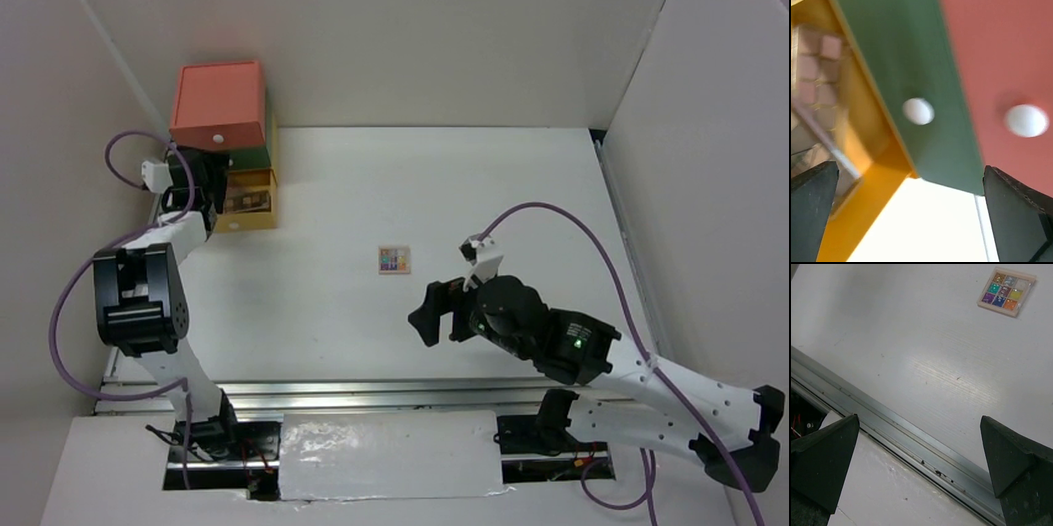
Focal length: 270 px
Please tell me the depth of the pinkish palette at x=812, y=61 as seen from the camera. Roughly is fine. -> 23 cm
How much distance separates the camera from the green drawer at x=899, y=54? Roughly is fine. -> 17 cm
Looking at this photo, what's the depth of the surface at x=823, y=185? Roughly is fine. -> 13 cm
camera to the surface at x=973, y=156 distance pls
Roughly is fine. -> 20 cm
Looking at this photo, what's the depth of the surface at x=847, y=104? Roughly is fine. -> 27 cm
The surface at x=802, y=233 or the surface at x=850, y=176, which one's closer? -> the surface at x=802, y=233
